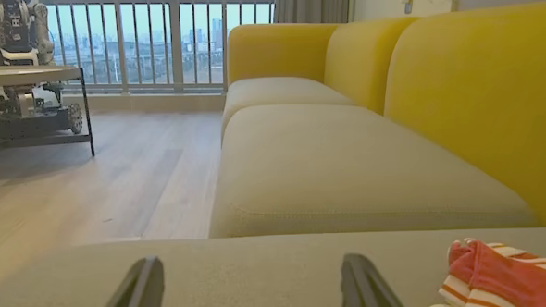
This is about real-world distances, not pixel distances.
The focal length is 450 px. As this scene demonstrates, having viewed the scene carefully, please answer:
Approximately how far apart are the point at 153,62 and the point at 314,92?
2.360m

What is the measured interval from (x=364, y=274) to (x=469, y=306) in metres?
0.241

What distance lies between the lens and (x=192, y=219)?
1.596 meters

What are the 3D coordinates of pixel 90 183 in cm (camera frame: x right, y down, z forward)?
(-81.4, 13.1, 198.2)

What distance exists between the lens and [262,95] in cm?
203.7

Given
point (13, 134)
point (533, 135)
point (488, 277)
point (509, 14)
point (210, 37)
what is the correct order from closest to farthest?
1. point (488, 277)
2. point (533, 135)
3. point (509, 14)
4. point (13, 134)
5. point (210, 37)

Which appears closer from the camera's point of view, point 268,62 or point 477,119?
point 477,119

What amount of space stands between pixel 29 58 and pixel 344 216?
2.633 m

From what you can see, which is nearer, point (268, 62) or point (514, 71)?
point (514, 71)

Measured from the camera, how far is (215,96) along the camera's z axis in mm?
4017

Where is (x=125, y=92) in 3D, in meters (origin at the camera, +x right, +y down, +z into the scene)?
(-1.321, -0.538, 4.121)

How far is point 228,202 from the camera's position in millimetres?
796

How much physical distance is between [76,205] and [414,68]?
4.289 ft

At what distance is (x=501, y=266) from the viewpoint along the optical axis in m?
0.310

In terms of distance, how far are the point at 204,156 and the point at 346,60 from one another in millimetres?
871

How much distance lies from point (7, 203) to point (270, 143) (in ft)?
4.023

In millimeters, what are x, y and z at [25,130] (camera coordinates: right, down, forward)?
(-1479, -141, 2675)

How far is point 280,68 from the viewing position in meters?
3.030

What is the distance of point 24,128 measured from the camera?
2.676 meters

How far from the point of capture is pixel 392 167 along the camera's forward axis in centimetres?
90.2

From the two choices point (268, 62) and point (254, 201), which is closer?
point (254, 201)

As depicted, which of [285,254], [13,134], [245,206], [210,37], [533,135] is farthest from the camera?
[210,37]

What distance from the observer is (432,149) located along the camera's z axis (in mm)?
1086
